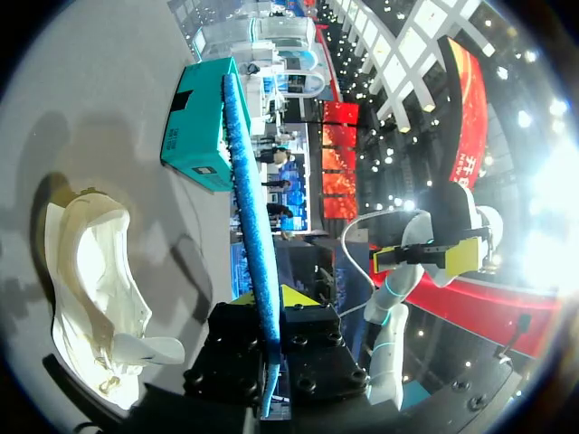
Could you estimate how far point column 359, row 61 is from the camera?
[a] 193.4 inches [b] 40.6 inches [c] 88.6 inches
a
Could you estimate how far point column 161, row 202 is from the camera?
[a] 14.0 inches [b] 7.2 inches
a
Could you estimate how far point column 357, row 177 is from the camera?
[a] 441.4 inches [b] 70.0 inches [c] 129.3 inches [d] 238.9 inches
d
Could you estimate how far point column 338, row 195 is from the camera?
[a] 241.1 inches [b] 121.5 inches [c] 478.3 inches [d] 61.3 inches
a
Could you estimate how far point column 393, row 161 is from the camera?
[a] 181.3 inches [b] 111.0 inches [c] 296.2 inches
a
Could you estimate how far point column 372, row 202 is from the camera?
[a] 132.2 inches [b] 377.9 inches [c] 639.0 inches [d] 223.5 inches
d
